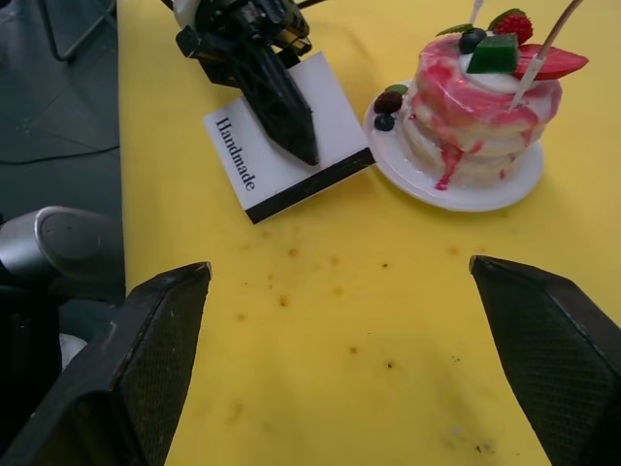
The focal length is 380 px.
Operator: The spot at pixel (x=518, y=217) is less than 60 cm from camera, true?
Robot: yes
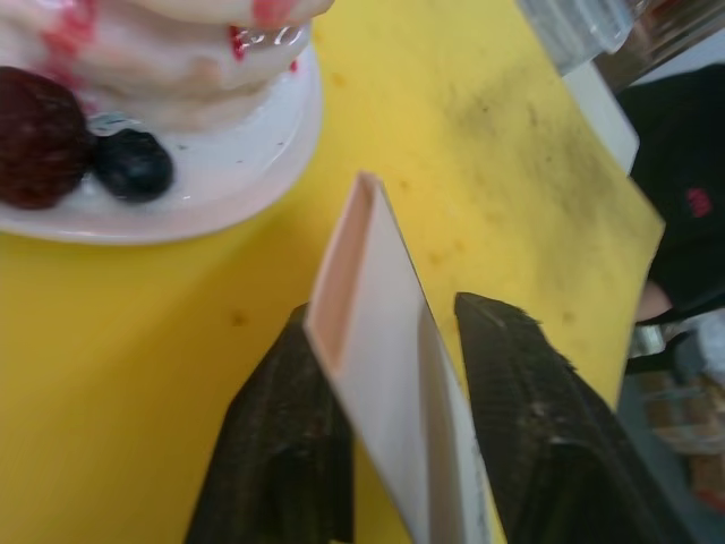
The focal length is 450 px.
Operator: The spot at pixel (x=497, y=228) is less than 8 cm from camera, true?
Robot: no
